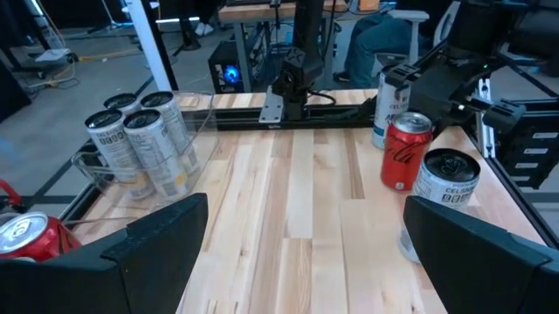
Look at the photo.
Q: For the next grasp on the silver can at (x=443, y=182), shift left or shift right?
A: right
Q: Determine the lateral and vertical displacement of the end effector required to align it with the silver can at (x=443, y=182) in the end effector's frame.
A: right 15.4 cm; down 6.5 cm
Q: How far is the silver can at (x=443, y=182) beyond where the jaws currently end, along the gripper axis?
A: about 16.7 cm
